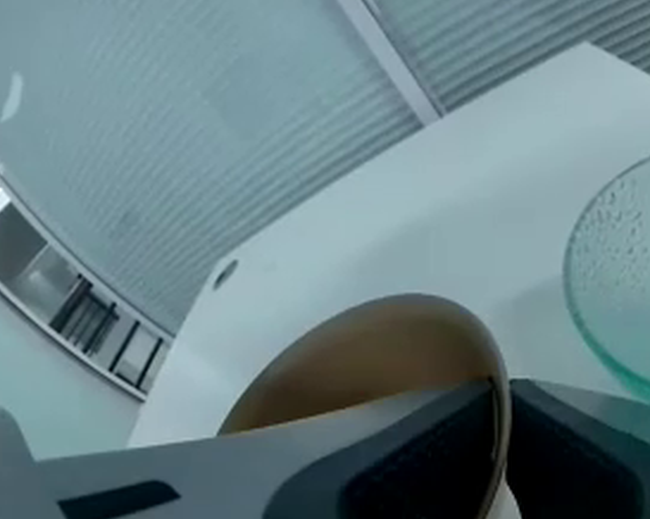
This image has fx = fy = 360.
distance the surface at (394,48) and the white table located at (451,198)
A rough figure will do. Tell me briefly.
Close to 33 centimeters.
Is the white table located at (451,198) located more distant from the camera compared to the surface at (513,277)? (yes/no)
Yes
Is the surface at (303,1) more in the foreground than the surface at (277,196)? (yes/no)
Yes
What's the depth of the surface at (534,27) in this frame? A rough figure will do. Tell me briefly.
Depth: 42 centimeters.
Please verify whether the lens is less than 24 centimeters from the surface at (501,55). (yes/no)
No
checking depth order, the surface at (394,48) or the surface at (265,74) nearer the camera? Answer in a sentence.
The surface at (394,48) is closer.
Length of the straight line joining the surface at (265,74) and the surface at (513,277)? A rough figure will do. Tell me briefly.
Straight line: 58 centimeters.
